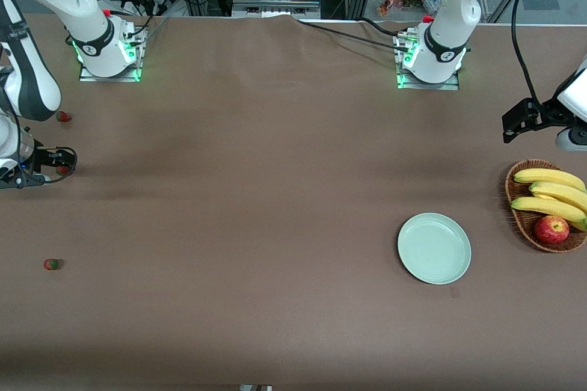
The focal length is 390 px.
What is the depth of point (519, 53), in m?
1.286
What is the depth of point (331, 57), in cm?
126.9
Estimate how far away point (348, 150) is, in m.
1.173
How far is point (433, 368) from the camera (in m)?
0.979
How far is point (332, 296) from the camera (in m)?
1.036
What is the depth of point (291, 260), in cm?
106.6
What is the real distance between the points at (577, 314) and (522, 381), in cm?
24.0
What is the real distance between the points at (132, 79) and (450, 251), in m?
1.088
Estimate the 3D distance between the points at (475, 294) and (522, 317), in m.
0.128
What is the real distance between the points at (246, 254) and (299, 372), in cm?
33.0
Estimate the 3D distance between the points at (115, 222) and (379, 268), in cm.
74.0
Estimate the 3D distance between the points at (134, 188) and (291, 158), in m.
0.468
